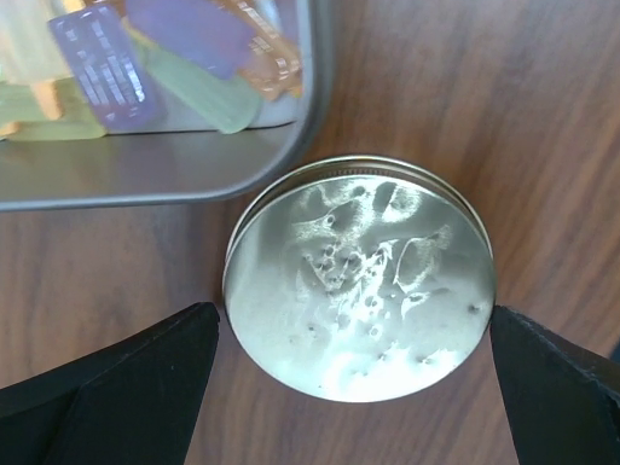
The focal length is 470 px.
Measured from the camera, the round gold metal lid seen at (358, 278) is 12.9 cm away.
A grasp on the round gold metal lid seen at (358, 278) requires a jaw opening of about 7.6 cm.
